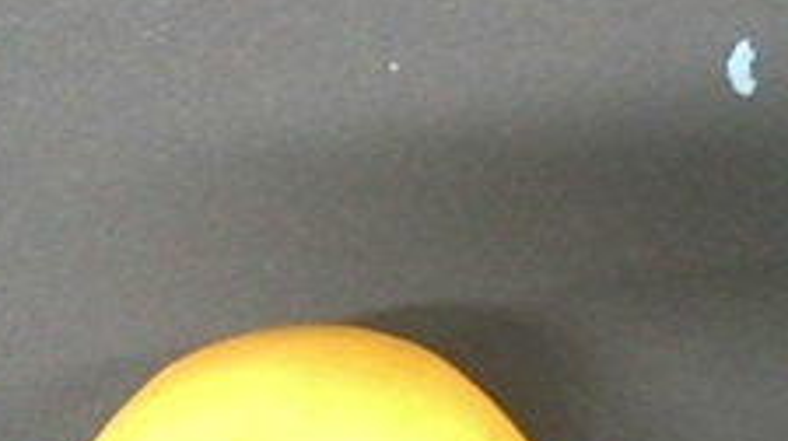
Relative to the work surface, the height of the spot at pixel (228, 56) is 0.0 inches.
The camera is 6.8 inches above the work surface.
